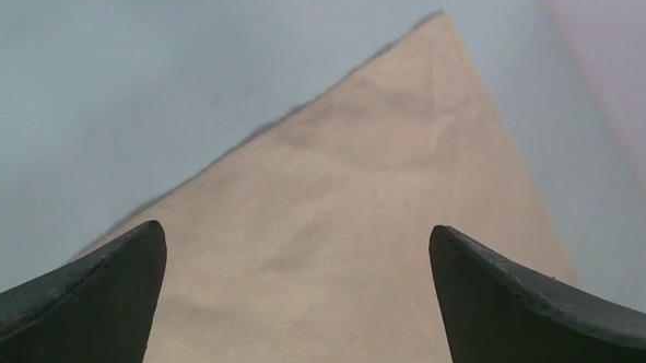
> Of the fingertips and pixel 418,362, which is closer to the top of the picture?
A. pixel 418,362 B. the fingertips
B
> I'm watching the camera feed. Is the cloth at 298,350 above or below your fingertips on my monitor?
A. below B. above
A
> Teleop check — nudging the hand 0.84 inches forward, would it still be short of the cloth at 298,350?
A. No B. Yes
B
